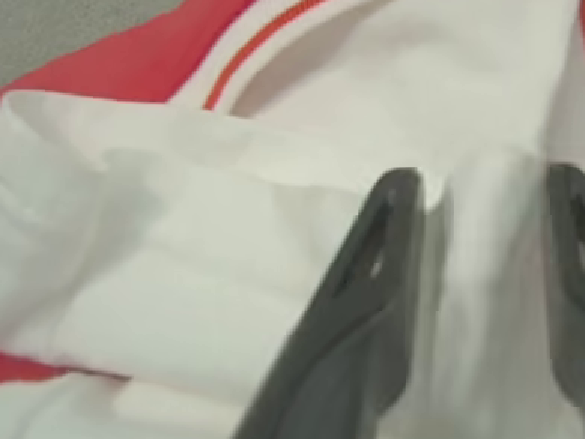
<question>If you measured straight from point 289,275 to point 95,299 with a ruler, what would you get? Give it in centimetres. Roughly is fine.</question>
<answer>4 centimetres</answer>
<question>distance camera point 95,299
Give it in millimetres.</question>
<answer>The depth is 140 millimetres.</answer>
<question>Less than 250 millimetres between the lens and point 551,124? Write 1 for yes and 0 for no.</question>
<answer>1</answer>
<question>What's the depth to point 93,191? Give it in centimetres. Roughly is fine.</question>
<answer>Point 93,191 sits about 14 centimetres away.</answer>
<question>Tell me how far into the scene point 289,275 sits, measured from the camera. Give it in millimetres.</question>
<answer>It's about 120 millimetres away.</answer>
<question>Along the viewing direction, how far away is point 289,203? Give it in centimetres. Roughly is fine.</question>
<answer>Roughly 12 centimetres.</answer>
